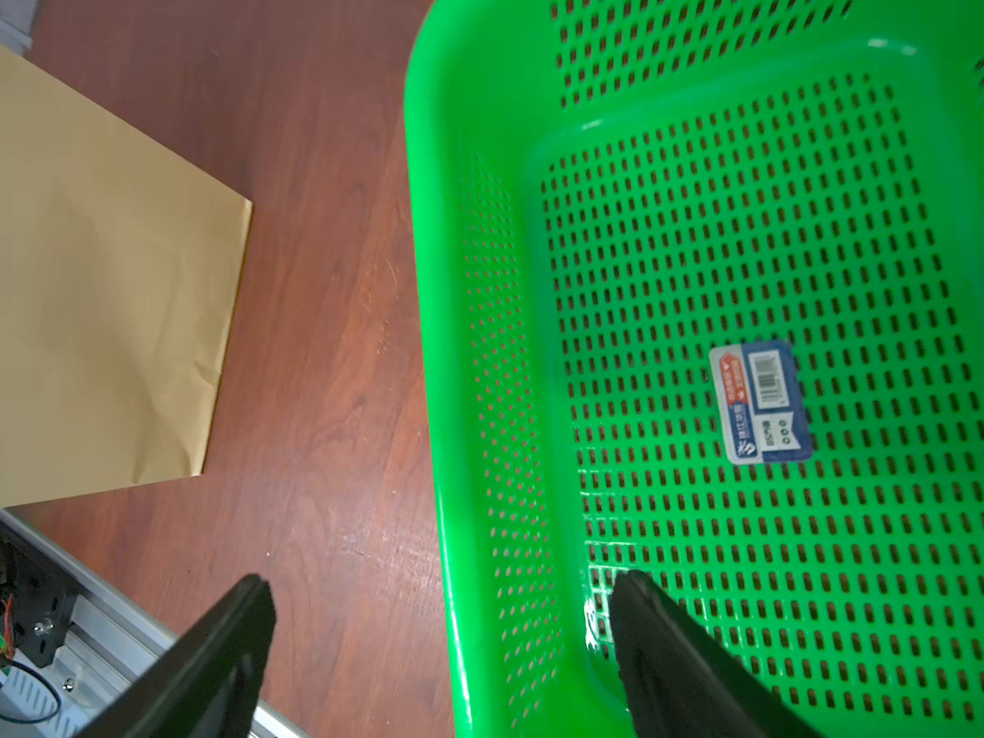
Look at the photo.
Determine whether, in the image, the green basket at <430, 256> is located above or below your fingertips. Above.
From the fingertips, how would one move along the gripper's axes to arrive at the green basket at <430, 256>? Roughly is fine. Left 1 cm / up 5 cm / forward 10 cm.
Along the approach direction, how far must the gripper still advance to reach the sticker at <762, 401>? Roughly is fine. 11 cm.
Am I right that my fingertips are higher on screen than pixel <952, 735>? Yes.
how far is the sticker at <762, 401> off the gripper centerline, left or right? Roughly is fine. Right 15 cm.
